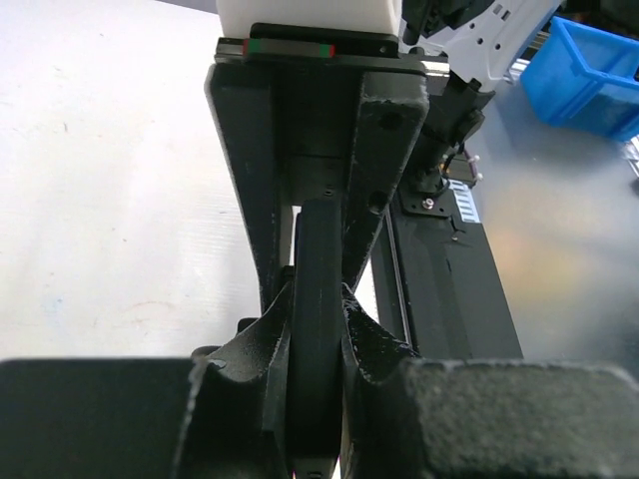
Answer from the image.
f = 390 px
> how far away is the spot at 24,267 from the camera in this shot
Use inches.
13.5
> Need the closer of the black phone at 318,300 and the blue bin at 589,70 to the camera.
black phone
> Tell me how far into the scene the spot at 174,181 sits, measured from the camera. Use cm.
43.3
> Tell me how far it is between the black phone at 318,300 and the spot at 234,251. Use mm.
321
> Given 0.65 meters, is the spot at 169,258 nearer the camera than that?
Yes.
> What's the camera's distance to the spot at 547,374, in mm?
34
